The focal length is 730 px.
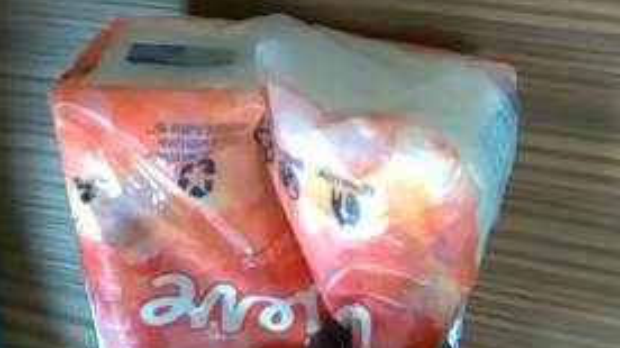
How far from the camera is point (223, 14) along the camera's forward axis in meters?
0.098

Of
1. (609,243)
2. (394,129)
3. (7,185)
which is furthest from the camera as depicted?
(7,185)

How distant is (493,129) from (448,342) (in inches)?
0.97

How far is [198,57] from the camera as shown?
0.089 metres

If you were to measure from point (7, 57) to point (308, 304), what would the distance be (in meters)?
0.061

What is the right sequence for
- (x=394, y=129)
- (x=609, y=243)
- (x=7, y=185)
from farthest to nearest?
1. (x=7, y=185)
2. (x=609, y=243)
3. (x=394, y=129)

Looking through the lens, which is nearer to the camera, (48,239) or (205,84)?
(205,84)

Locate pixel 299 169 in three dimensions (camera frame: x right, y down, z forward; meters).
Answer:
(-0.001, -0.001, 0.076)

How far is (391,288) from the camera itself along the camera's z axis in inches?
3.02

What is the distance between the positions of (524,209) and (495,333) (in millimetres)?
21

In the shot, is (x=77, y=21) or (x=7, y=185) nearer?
(x=77, y=21)

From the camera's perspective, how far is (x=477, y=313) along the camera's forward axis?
10.7 cm

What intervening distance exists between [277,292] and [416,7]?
39mm

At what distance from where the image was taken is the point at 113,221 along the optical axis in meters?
0.091

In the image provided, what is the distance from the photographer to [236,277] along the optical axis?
0.092 metres

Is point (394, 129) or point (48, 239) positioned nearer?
point (394, 129)

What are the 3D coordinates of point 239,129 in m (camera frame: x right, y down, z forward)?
(-0.008, -0.005, 0.084)

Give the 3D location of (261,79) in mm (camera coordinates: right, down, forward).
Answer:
(-5, -11, 83)

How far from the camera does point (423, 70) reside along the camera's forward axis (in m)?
0.080

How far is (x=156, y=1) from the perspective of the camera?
0.100 metres

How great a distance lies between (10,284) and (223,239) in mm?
65

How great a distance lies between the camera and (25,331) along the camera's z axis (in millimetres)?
142

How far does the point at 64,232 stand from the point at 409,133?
7.7 centimetres
